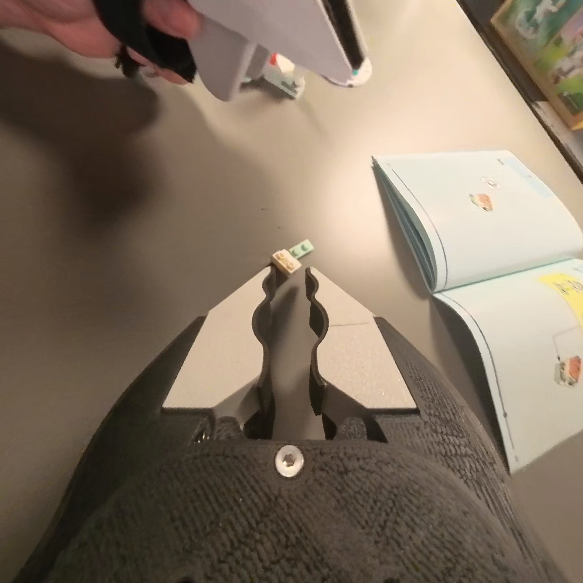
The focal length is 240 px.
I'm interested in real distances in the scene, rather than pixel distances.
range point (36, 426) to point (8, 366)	31 mm
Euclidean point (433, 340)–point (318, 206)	126 mm
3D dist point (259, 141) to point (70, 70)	135 mm
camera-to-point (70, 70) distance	169 mm
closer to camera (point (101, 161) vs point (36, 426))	point (36, 426)
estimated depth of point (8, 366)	114 mm
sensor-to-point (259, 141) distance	189 mm
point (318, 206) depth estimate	183 mm
